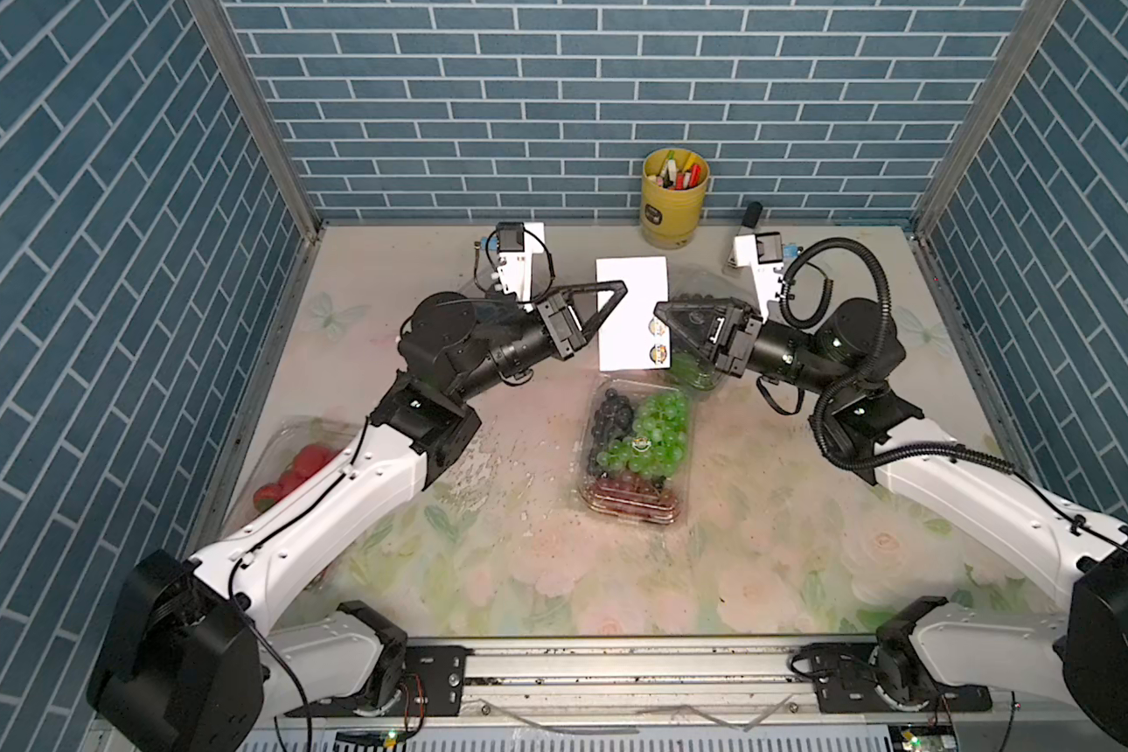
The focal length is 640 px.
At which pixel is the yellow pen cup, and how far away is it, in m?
(673, 189), 1.094 m
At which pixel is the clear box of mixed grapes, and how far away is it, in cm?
(638, 435), 87.2 cm
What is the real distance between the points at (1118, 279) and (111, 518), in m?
1.260
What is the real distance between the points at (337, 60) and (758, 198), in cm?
77.2
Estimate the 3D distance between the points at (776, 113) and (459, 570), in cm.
85.6
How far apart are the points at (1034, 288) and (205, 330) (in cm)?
123.3
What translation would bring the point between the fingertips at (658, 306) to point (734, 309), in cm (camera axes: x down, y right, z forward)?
0.2, 7.4, -3.1
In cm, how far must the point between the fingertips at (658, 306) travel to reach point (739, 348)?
10.1
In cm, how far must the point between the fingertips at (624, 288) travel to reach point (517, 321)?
12.1
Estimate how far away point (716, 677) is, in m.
0.767
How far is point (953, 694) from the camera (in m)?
0.745
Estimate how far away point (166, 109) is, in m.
0.859
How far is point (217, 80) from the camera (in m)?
0.982
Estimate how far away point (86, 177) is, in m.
0.717
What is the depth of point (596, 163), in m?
1.167
